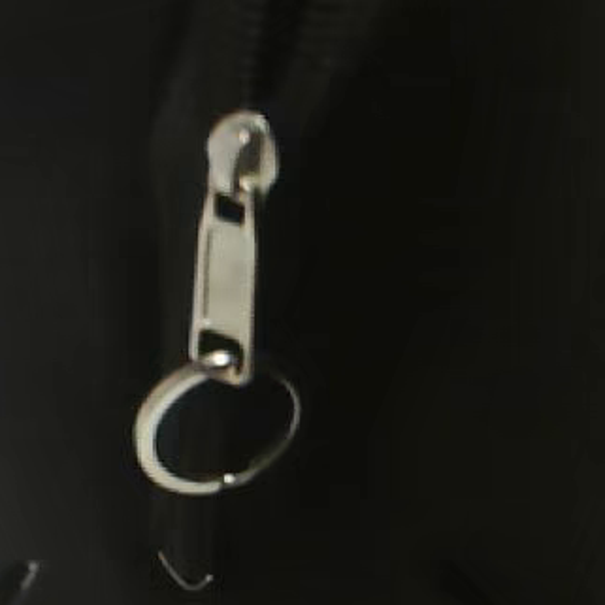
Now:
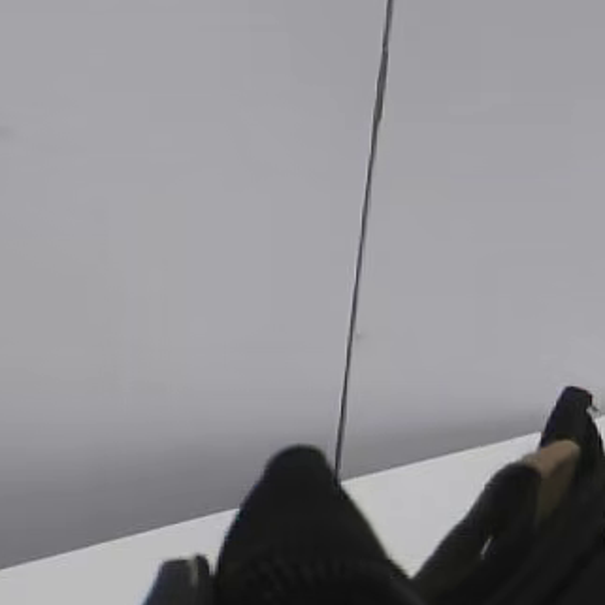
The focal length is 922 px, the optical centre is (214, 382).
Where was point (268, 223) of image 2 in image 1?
out of view
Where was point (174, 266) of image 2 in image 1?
out of view
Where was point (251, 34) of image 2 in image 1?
out of view
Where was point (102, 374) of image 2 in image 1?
out of view
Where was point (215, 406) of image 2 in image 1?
out of view
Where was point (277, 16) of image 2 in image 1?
out of view
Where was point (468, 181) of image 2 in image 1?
out of view
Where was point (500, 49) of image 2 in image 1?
out of view
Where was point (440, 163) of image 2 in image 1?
out of view
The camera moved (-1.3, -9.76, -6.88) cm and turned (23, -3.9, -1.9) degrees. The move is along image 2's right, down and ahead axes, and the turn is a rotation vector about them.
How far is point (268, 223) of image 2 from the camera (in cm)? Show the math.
Same point in image 1: out of view, so can't triangulate
Depth ≈ 56.5 cm
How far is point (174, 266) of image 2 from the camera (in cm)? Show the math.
Same point in image 1: out of view, so can't triangulate
Depth ≈ 55.0 cm
